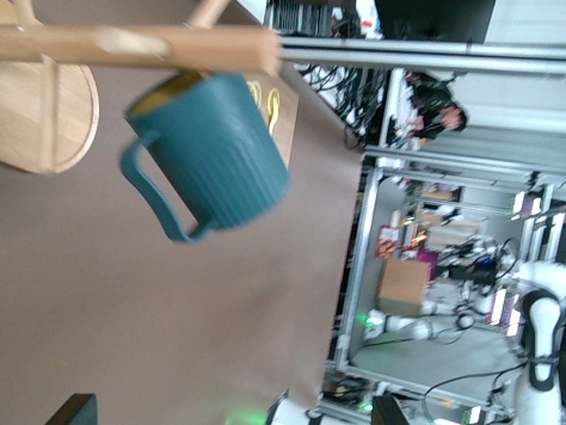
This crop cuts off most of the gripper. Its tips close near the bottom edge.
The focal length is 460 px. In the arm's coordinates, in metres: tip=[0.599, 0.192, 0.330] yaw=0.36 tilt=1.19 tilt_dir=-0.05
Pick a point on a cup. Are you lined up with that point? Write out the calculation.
Cup: pixel (200, 125)
Where the gripper would land if lowered vertically: left of the image
Error right in the image ≈ 0.130 m
Error up in the image ≈ 0.060 m
Image right, in the arm's axes = (cos(yaw), sin(yaw)) = (cos(0.36), sin(0.36)) = (0.936, 0.352)
Image up, in the arm's axes = (-sin(yaw), cos(yaw)) = (-0.352, 0.936)
Move = error right × image right + error up × image up = 0.130 × (0.936, 0.352) + 0.060 × (-0.352, 0.936) = (0.101, 0.102) m
Target = tip + move = (0.599, 0.192) + (0.101, 0.102) = (0.700, 0.294) m
Length of the move = √(0.101² + 0.102²) = 0.144 m
Lined up (within 0.02 m)? 0.144 ≥ 0.02, so no
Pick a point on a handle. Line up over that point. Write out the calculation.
Handle: pixel (131, 170)
Where the gripper would land if lowered vertically: left of the image
Error right in the image ≈ 0.105 m
Error up in the image ≈ 0.037 m
Image right, in the arm's axes = (cos(yaw), sin(yaw)) = (cos(0.36), sin(0.36)) = (0.936, 0.352)
Image up, in the arm's axes = (-sin(yaw), cos(yaw)) = (-0.352, 0.936)
Move = error right × image right + error up × image up = 0.105 × (0.936, 0.352) + 0.037 × (-0.352, 0.936) = (0.085, 0.072) m
Target = tip + move = (0.599, 0.192) + (0.085, 0.072) = (0.684, 0.264) m
Length of the move = √(0.085² + 0.072²) = 0.111 m
Lined up before the move (within 0.02 m)? 0.111 ≥ 0.02, so no
